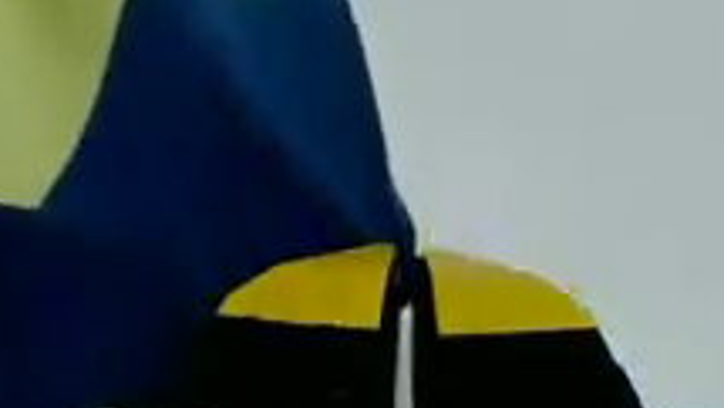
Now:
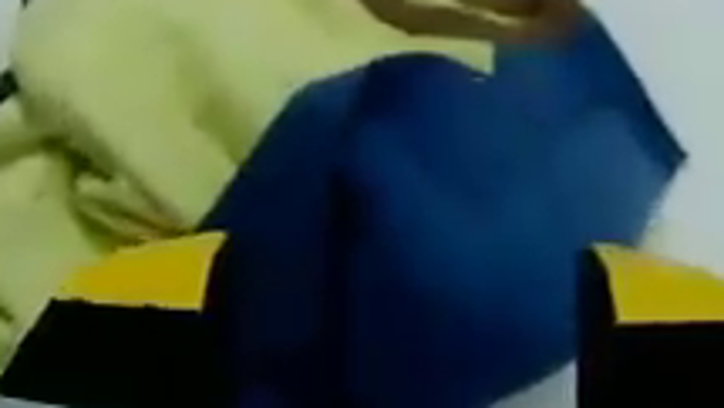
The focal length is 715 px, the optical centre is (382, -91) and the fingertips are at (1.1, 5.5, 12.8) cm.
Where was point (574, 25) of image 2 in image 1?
out of view
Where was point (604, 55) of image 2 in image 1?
[328, 34]
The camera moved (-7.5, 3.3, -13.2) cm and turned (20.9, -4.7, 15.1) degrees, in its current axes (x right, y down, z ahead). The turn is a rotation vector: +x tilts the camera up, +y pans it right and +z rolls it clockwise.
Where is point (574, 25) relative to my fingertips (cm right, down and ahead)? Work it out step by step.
In image 1: out of view, so can't triangulate
Depth by eye ≈ 27.8 cm
Right of the camera ≈ 7.7 cm
Down from the camera ≈ 4.7 cm
From the fingertips = (right, down, depth) - fingertips = (7.7, 4.7, 27.8) - (1.1, 5.5, 12.8) = (6.6, -0.8, 15.0) cm
Between the fingers? no
